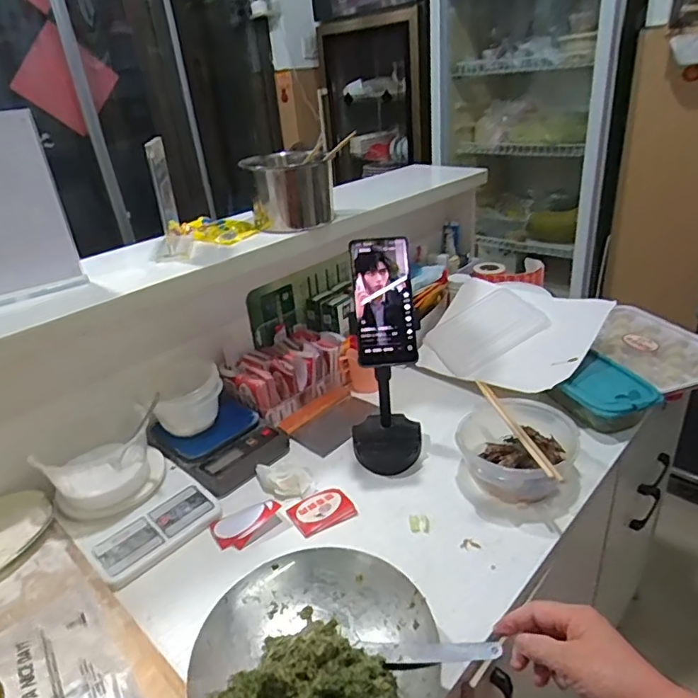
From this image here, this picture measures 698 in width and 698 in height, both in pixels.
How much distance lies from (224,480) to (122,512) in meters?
0.135

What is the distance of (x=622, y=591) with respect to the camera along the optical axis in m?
1.433

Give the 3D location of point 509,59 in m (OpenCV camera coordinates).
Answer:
(0.556, -1.002, 1.830)

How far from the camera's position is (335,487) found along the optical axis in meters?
0.721

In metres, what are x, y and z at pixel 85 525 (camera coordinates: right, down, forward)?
(-0.338, 0.227, 0.677)

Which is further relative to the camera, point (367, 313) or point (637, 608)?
point (637, 608)

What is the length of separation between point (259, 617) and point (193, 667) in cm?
8.1

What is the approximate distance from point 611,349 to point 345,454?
1.695 ft

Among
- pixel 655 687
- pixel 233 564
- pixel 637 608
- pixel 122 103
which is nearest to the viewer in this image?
pixel 655 687

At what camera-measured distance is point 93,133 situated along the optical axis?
2046 mm

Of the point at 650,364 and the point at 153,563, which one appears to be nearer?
the point at 153,563

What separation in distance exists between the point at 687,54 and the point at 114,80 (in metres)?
2.031

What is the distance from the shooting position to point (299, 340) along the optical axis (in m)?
0.962

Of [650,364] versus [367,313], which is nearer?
[367,313]

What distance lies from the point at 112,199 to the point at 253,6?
3.572ft

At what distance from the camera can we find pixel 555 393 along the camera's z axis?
2.778ft

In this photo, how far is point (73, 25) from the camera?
6.083 feet

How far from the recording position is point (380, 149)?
7.843 ft

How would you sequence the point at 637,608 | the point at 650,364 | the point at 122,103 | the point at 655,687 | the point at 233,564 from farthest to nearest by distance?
the point at 122,103, the point at 637,608, the point at 650,364, the point at 233,564, the point at 655,687

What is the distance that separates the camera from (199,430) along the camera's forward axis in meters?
0.817

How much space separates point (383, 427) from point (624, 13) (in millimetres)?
1343

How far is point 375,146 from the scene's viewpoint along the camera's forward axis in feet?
7.891

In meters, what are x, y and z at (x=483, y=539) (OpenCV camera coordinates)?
(0.160, 0.227, 0.628)
